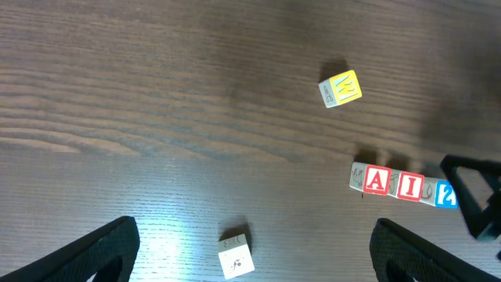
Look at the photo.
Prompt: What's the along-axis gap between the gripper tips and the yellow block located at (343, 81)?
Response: That'd be 194 millimeters.

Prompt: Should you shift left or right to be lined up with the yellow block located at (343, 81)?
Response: From what I can see, right.

